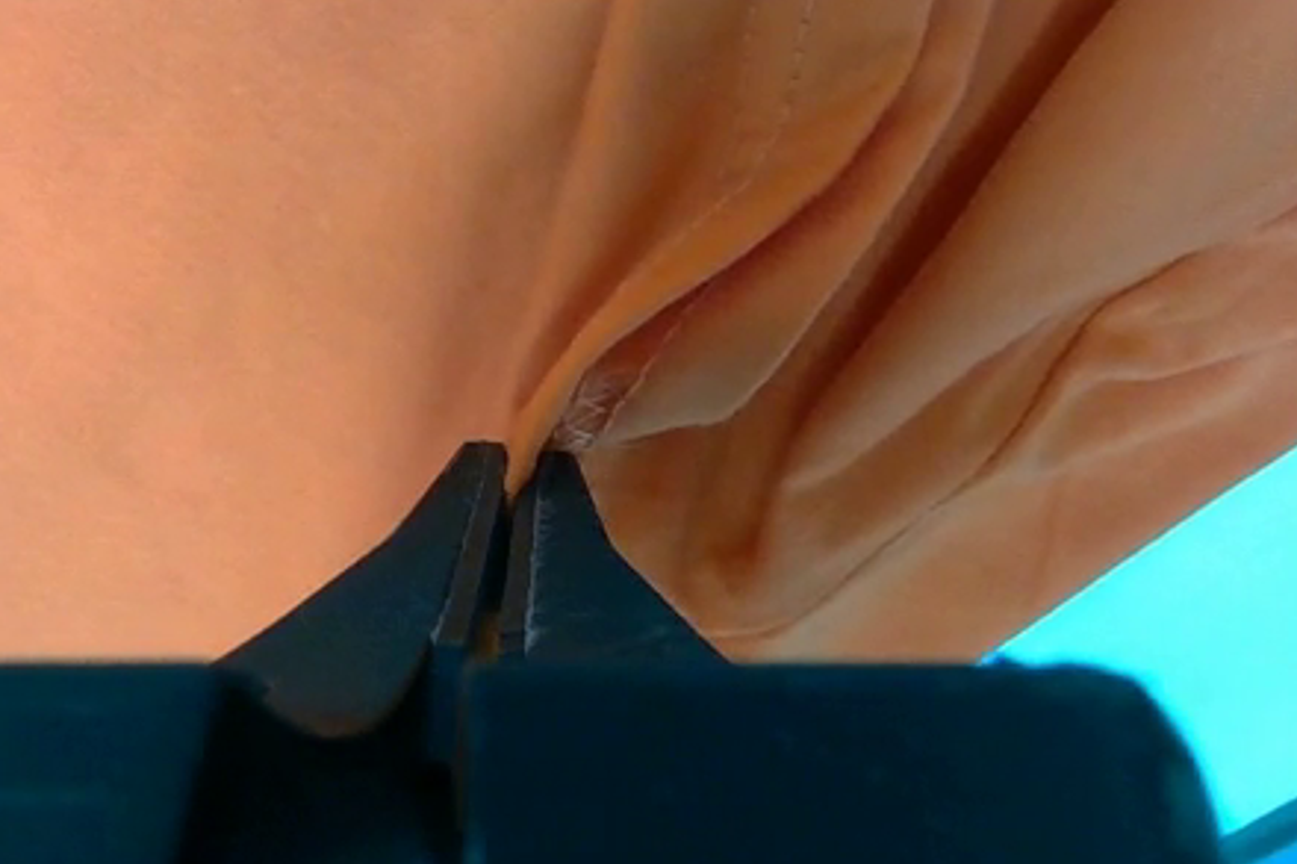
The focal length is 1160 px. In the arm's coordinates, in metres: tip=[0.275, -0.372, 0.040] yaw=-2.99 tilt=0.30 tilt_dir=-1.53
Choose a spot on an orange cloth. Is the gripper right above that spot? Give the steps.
Orange cloth: pixel (906, 89)
Where the gripper would land: (517, 386)
Gap right in the image ≈ 0.048 m
Gap up in the image ≈ 0.045 m
Image right, in the arm's axes = (cos(yaw), sin(yaw)) = (cos(-2.99), sin(-2.99)) = (-0.989, -0.151)
Image up, in the arm's axes = (-sin(yaw), cos(yaw)) = (0.151, -0.989)
Move = gap right × image right + gap up × image up = 0.048 × (-0.989, -0.151) + 0.045 × (0.151, -0.989) = (-0.041, -0.052) m
Target = tip + move = (0.275, -0.372) + (-0.041, -0.052) = (0.234, -0.424) m
Length of the move = √((-0.041)² + (-0.052)²) = 0.066 m
Lined up (within 0.02 m)? 0.066 ≥ 0.02, so no
